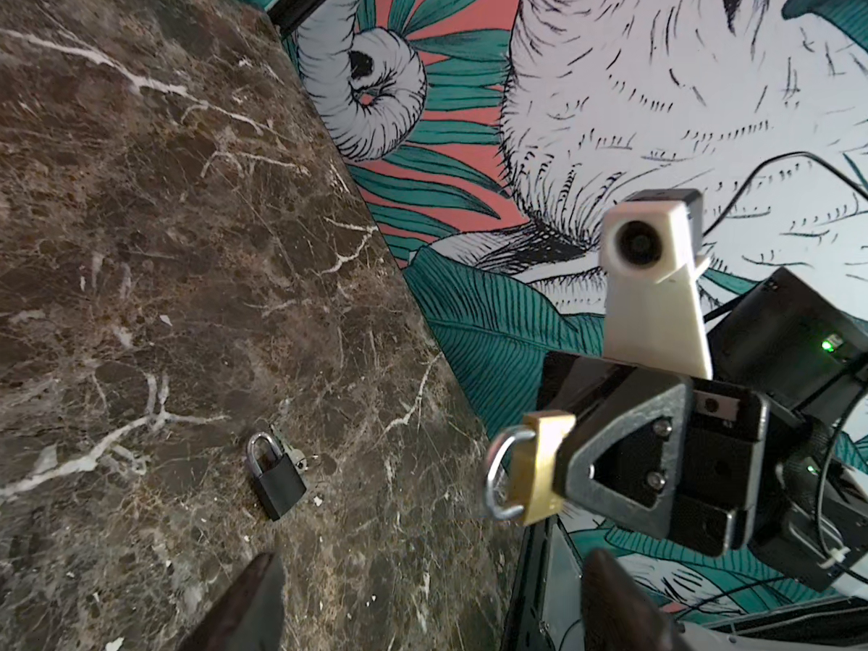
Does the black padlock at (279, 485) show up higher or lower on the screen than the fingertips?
higher
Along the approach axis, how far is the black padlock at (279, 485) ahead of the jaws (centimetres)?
17.2
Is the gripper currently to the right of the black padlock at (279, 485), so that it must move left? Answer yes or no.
yes
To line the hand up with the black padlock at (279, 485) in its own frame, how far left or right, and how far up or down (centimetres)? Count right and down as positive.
[-9.3, 15.7]
